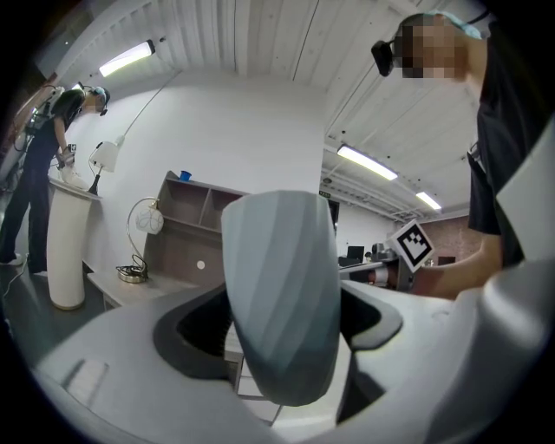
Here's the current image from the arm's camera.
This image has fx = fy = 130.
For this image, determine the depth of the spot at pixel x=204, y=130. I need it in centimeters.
~81.2 cm

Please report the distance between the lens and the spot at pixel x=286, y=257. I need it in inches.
~2.7 in

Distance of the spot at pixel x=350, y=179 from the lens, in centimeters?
~261.9 cm

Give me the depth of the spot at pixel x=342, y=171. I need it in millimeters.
~2592 mm

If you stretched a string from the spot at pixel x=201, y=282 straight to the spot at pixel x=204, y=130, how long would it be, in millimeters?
~1088 mm

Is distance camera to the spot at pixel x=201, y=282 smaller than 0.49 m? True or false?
false

